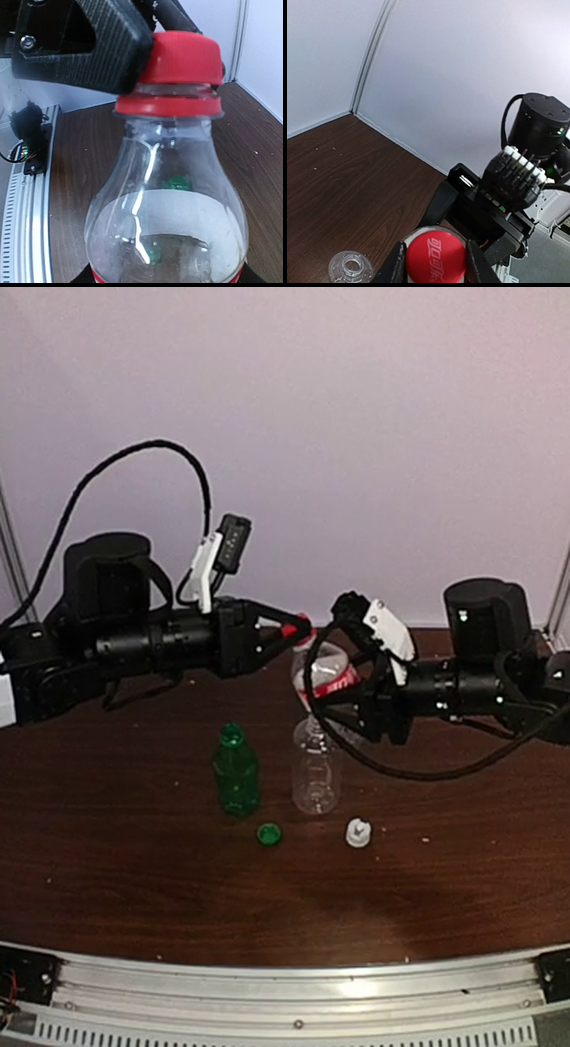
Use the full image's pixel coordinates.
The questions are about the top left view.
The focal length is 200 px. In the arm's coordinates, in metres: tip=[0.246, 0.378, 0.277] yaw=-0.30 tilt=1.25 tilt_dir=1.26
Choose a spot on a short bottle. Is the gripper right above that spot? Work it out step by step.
Short bottle: pixel (166, 194)
Going straight down, the gripper lands at: (165, 247)
Offset right in the image ≈ 0.001 m
Offset up in the image ≈ -0.002 m
Image right, in the arm's axes = (cos(yaw), sin(yaw)) = (cos(-0.30), sin(-0.30)) = (0.955, -0.296)
Image up, in the arm's axes = (-sin(yaw), cos(yaw)) = (0.296, 0.955)
Move = offset right × image right + offset up × image up = 0.001 × (0.955, -0.296) + (-0.002) × (0.296, 0.955) = (0.000, -0.002) m
New position = tip + move = (0.246, 0.378) + (0.000, -0.002) = (0.246, 0.376) m
Length of the move = √(0.000² + (-0.002)²) = 0.002 m
Lined up (within 0.02 m)? 0.002 < 0.02, so yes
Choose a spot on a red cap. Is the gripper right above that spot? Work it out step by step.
Red cap: pixel (180, 56)
Going straight down, the gripper lands at: (165, 247)
Offset right in the image ≈ 0.004 m
Offset up in the image ≈ 0.015 m
Image right, in the arm's axes = (cos(yaw), sin(yaw)) = (cos(-0.30), sin(-0.30)) = (0.955, -0.296)
Image up, in the arm's axes = (-sin(yaw), cos(yaw)) = (0.296, 0.955)
Move = offset right × image right + offset up × image up = 0.004 × (0.955, -0.296) + 0.015 × (0.296, 0.955) = (0.008, 0.013) m
New position = tip + move = (0.246, 0.378) + (0.008, 0.013) = (0.254, 0.391) m
Length of the move = √(0.008² + 0.013²) = 0.015 m
Lined up (within 0.02 m)? 0.015 < 0.02, so yes
